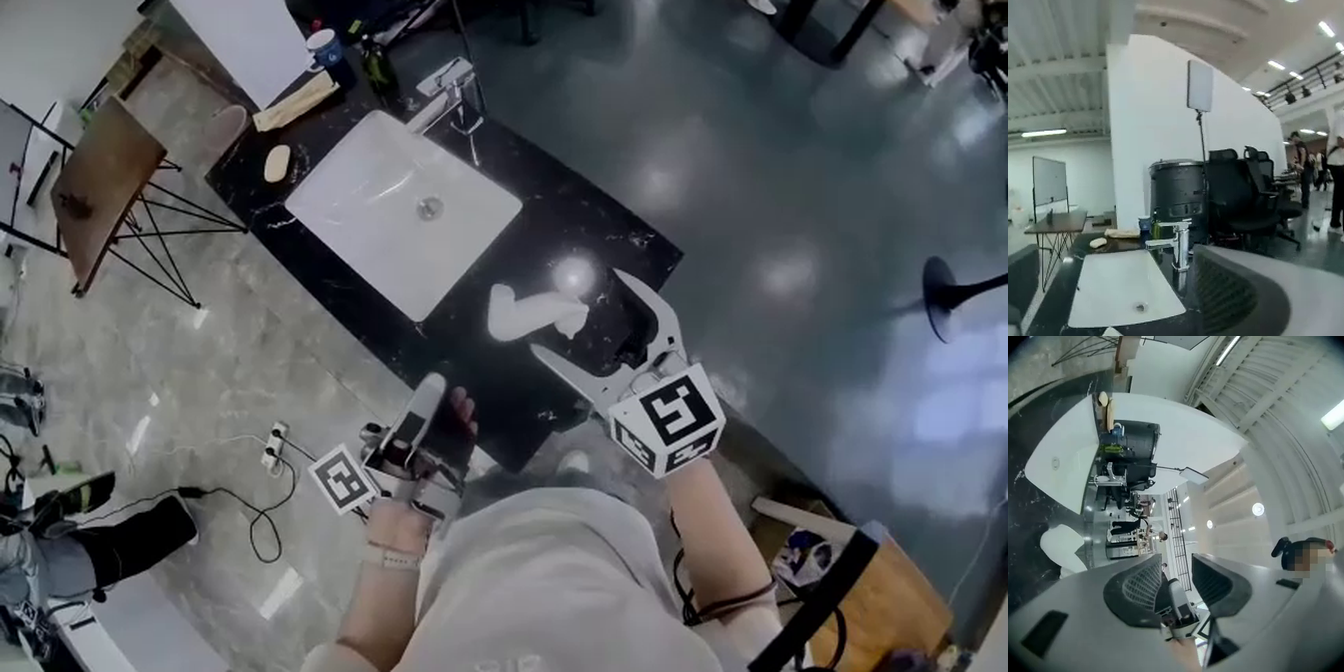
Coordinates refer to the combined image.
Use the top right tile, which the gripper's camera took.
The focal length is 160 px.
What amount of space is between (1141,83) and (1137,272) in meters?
1.843

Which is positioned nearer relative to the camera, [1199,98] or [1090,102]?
[1199,98]

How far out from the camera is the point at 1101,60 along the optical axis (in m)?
1.799

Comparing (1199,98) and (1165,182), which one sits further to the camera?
(1165,182)

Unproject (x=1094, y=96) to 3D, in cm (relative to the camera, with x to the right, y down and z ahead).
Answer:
(-158.2, -153.2, 280.9)

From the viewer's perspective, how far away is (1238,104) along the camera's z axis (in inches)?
121.48

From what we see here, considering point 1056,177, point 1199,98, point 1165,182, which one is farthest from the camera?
point 1056,177

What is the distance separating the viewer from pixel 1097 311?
298mm

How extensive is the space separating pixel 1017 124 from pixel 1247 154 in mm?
4806

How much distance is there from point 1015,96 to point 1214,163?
141.67 inches

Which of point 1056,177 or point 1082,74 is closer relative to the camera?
point 1082,74

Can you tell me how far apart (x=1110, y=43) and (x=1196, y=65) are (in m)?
1.056

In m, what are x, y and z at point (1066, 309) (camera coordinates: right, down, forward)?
(-0.247, 0.387, 0.257)

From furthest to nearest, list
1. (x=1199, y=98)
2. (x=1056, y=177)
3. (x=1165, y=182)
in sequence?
(x=1056, y=177), (x=1165, y=182), (x=1199, y=98)

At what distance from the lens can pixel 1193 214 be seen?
173.9 cm

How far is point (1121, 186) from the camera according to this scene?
134.7 cm

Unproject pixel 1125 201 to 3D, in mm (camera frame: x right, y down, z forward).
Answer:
(-438, 308, 1354)

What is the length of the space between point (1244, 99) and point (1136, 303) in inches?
147.54

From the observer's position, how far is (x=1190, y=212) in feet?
5.679

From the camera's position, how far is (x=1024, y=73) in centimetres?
130.3

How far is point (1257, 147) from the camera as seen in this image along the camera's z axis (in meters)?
3.143

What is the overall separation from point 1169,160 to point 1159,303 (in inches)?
57.39

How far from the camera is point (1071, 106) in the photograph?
2855mm
